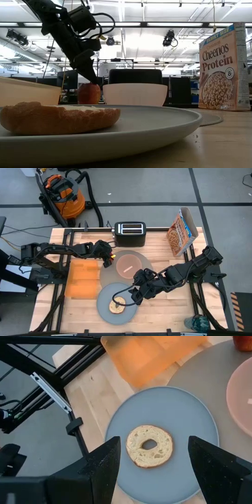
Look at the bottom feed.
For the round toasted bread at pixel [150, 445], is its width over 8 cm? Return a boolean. true
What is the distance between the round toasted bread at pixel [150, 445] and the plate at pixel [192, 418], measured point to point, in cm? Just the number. 11.4
